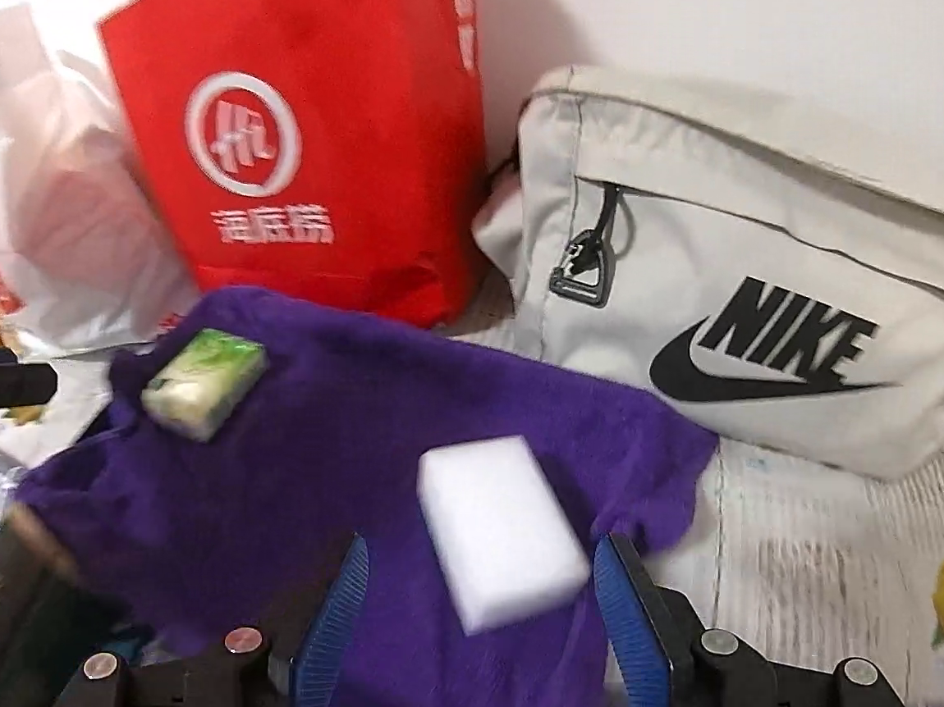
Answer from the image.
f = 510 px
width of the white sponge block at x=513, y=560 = 59 mm
